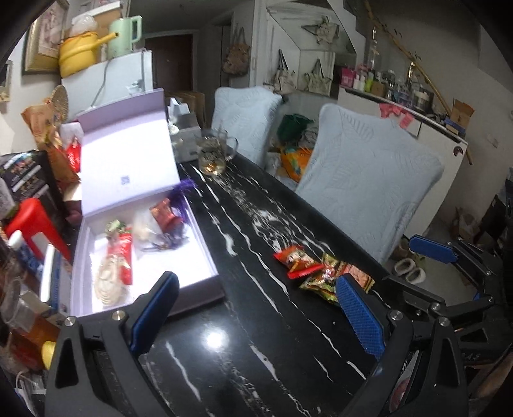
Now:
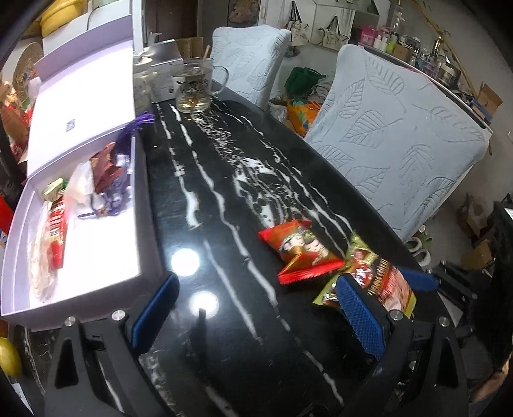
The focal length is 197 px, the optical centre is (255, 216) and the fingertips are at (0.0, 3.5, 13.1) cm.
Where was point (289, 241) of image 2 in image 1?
[291, 256]
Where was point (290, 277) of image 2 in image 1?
[294, 275]
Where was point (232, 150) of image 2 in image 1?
[249, 205]
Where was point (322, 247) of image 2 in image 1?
[310, 258]
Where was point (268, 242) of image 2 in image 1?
[279, 260]
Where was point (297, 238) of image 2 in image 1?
[295, 254]
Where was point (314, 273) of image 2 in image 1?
[307, 272]
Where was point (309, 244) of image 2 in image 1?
[303, 257]
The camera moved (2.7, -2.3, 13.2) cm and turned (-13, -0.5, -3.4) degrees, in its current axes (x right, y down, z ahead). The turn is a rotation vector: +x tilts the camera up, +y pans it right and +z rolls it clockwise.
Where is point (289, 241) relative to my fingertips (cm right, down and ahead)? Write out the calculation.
In image 1: (291, 256)
Lens distortion: small
Corrected for the turn = (291, 256) rotated by (13, 0.5, 3.4) degrees = (291, 213)
Shift in y = 213 - 241 = -28 px
Pixels from centre = 213 - 216 = -3 px
Depth = (focal length × move down - pixels from centre × move ahead) / shift = (197 × (-2.3) - (-3) × 13.2) / (-28) = (-453.1 - (-39.6)) / (-28) = -413.5 / (-28) = 14.8 cm
Right of the camera = (x - centre x) × depth / focal length = (289 - 255) × 14.8 / 197 = 2.6 cm
Down from the camera = (y - centre y) × depth / focal length = (241 - 216) × 14.8 / 197 = 1.9 cm
From the fingertips = (right, down, depth) - fingertips = (2.6, 1.9, 14.8) - (0.0, 3.5, 13.1) = (2.6, -1.6, 1.7) cm
Is that point where the fingertips would close? no
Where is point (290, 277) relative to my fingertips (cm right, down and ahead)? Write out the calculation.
In image 1: (294, 275)
Lens distortion: small
Corrected for the turn = (294, 275) rotated by (13, 0.5, 3.4) degrees = (292, 231)
Shift in y = 231 - 277 = -46 px
Pixels from centre = 231 - 216 = 15 px
Depth = (focal length × move down - pixels from centre × move ahead) / shift = (197 × (-2.3) - 15 × 13.2) / (-46) = (-453.1 - 198) / (-46) = -651.1 / (-46) = 14.2 cm
Right of the camera ≈ 2.7 cm
Down from the camera ≈ 4.6 cm
From the fingertips = (right, down, depth) - fingertips = (2.7, 4.6, 14.2) - (0.0, 3.5, 13.1) = (2.7, 1.1, 1.1) cm
Is that point where the fingertips would close? maybe
